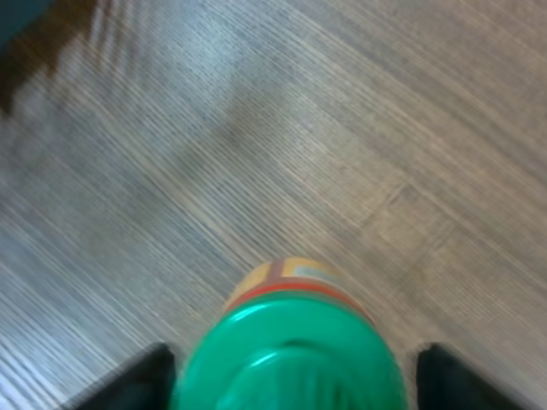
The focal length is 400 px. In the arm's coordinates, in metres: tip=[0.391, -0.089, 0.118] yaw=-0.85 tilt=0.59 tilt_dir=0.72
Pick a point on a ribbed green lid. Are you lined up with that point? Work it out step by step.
Ribbed green lid: at (292, 380)
Going straight down, the gripper lands at: (299, 365)
Gap right in the image ≈ 0.000 m
Gap up in the image ≈ 0.003 m
Image right, in the arm's axes = (cos(yaw), sin(yaw)) = (cos(-0.85), sin(-0.85)) = (0.660, -0.751)
Image up, in the arm's axes = (-sin(yaw), cos(yaw)) = (0.751, 0.660)
Move = gap right × image right + gap up × image up = 0.000 × (0.660, -0.751) + 0.003 × (0.751, 0.660) = (0.002, 0.002) m
Target = tip + move = (0.391, -0.089) + (0.002, 0.002) = (0.393, -0.087) m
Distance to move = √(0.002² + 0.002²) = 0.003 m
Lined up (within 0.02 m)? 0.003 < 0.02, so yes
